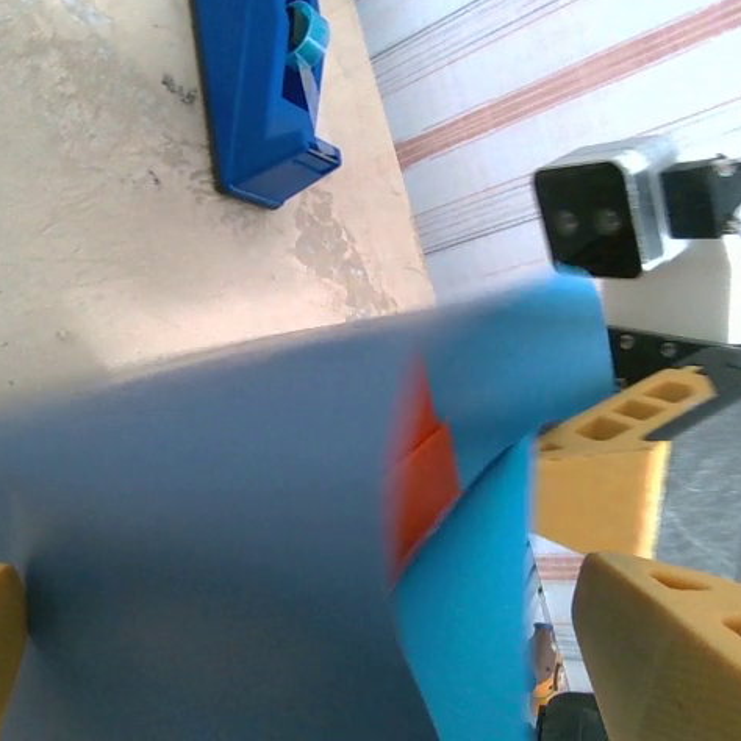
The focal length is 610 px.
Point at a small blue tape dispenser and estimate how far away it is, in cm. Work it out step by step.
Pixel: (260, 88)
Edges: (206, 102), (319, 92)
Size in the image = sqrt((319 - 206)^2 + (102 - 92)^2) = 113 px
True size: about 7.5 cm
Distance from the camera = focal length * true size / size in the image = 610 * 7.5 / 113 = 40.5 cm
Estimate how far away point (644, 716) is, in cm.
7.7
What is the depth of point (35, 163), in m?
0.29
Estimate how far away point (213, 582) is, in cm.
8.4
